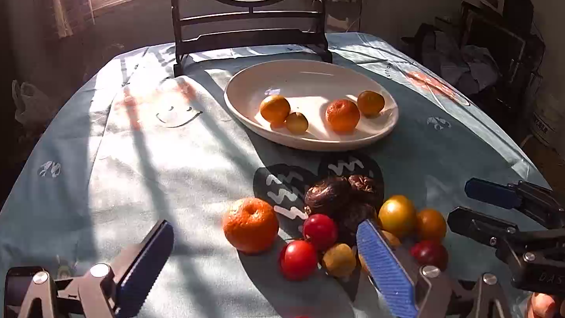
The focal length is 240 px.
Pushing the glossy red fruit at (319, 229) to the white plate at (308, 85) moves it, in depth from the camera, farther
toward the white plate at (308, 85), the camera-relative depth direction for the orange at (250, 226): farther
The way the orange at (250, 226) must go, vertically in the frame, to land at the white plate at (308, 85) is up.
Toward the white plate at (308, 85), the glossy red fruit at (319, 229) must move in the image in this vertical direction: up.
